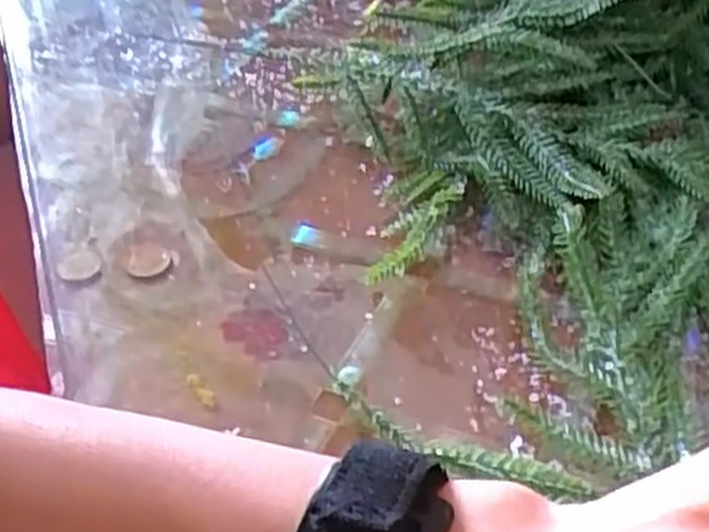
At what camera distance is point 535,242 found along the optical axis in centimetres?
38.9

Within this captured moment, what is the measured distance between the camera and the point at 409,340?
0.361 meters

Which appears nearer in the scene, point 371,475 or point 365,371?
point 371,475

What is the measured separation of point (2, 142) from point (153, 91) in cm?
82.1

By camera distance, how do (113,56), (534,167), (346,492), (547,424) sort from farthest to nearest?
(113,56) > (534,167) > (547,424) > (346,492)

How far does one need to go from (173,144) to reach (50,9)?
0.566 feet

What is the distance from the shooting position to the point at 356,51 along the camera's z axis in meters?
0.485

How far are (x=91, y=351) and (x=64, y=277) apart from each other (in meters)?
0.049

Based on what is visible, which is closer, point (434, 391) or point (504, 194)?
point (434, 391)

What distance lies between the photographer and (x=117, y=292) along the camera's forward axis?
0.386m

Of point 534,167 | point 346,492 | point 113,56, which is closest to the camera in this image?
point 346,492

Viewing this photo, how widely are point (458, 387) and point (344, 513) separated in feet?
0.438

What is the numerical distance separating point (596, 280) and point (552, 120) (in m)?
0.095

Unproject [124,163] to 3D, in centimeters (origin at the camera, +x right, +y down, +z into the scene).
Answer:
(-11.4, -5.0, 45.3)

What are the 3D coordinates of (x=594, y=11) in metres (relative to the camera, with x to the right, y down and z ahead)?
(0.115, -0.122, 0.433)

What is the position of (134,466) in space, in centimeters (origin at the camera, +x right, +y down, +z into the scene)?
(-6.3, 5.7, 26.1)

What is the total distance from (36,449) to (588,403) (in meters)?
0.188

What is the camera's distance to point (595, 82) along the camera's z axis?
0.438 metres

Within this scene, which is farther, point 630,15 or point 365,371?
point 630,15

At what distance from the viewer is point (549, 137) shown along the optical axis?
0.414 meters

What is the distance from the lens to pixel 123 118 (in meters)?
0.480

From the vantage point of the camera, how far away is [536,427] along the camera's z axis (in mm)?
322

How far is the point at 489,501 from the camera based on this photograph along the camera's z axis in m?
0.240
